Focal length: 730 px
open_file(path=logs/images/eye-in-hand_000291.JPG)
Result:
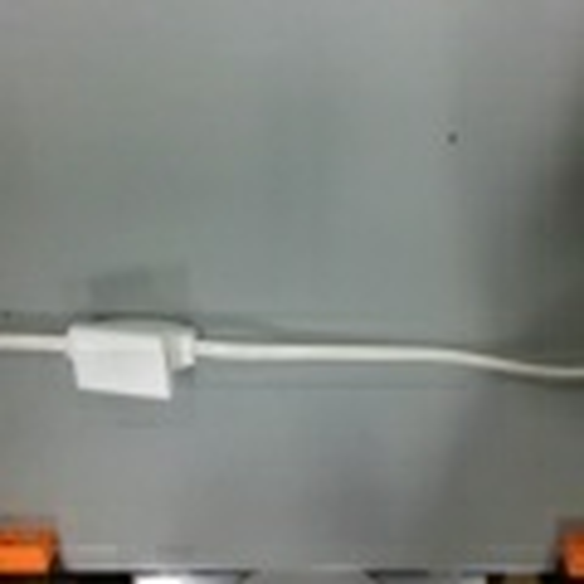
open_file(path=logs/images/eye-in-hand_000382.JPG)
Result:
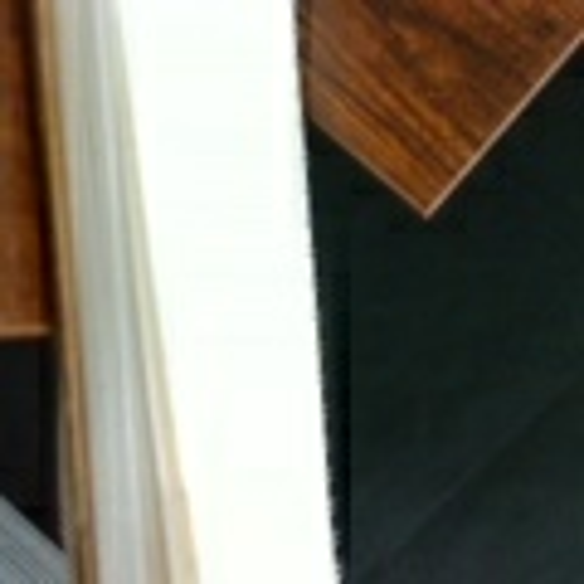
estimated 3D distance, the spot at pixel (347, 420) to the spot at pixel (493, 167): 194 mm
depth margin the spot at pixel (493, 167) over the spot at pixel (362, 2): 250 mm
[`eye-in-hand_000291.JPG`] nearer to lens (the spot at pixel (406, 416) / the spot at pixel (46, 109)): the spot at pixel (46, 109)
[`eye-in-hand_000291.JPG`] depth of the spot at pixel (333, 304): 339 mm
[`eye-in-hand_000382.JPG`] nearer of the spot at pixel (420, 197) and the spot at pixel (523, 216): the spot at pixel (420, 197)
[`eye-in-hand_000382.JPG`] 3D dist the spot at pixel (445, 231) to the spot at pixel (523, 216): 48 mm
